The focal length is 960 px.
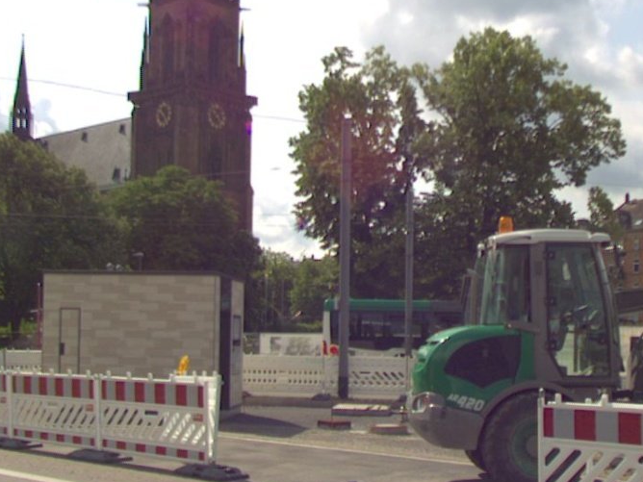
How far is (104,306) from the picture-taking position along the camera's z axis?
19923 mm

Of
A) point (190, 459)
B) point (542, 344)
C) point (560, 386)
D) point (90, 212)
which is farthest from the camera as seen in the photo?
point (90, 212)

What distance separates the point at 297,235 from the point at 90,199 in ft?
69.5

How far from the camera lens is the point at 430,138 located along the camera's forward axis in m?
57.4

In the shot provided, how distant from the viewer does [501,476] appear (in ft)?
34.7

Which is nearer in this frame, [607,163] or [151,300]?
[151,300]

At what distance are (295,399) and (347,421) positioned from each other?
11.9 feet

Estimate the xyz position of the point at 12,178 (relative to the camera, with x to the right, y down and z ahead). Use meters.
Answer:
(-22.37, -4.34, 70.81)

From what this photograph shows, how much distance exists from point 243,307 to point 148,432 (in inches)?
256

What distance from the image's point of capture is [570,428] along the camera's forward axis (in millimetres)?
7835

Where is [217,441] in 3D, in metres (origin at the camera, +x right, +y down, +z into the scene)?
(-1.19, 2.24, 10.95)

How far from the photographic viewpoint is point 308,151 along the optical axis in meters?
60.4

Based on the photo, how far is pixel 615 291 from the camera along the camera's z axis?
32.5 ft

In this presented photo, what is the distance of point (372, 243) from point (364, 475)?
46.4 m

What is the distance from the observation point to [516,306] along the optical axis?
32.5ft

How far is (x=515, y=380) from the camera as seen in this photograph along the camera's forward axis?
9674mm

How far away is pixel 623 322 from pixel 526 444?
163 centimetres

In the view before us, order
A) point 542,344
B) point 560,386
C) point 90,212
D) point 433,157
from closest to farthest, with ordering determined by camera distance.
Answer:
point 542,344, point 560,386, point 433,157, point 90,212

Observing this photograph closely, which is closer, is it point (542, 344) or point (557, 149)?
point (542, 344)

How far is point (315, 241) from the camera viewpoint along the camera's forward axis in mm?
60442

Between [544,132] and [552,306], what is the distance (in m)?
50.3

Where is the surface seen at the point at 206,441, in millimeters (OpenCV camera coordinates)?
(-1324, 2253, 11002)

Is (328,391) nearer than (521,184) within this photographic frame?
Yes
